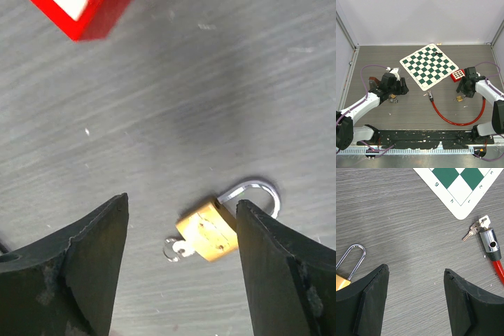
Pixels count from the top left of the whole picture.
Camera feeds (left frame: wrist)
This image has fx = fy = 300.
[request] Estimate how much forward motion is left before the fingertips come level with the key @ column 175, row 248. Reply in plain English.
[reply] Close to 1.2 cm.
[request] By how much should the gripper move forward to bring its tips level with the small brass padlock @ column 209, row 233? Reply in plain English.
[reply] Something like 0.8 cm.
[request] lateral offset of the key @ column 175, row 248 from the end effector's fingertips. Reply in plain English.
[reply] That's 0.4 cm left.
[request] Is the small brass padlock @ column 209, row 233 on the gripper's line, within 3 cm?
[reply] No.
